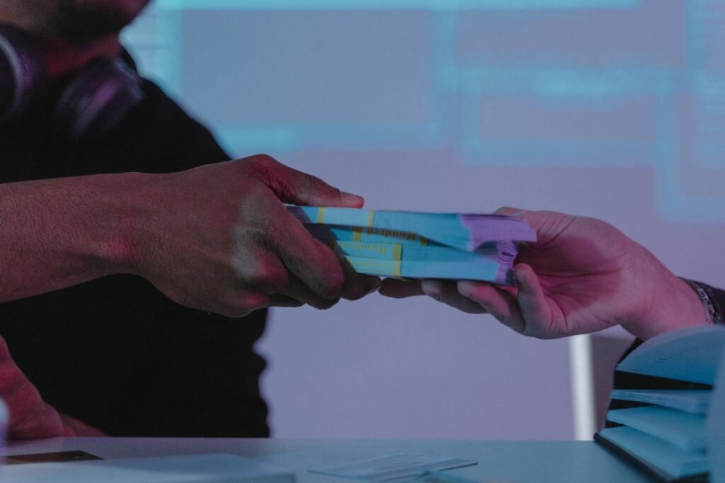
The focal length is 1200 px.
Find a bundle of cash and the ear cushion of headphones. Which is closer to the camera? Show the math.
Bundle of cash: pixel (420, 243), depth ≈ 64.8 cm
Ear cushion of headphones: pixel (97, 99), depth ≈ 93.6 cm
Depths: 64.8 < 93.6
Closer to the camera: bundle of cash
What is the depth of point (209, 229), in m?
0.686
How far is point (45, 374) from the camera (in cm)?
101.5
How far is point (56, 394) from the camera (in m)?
1.021
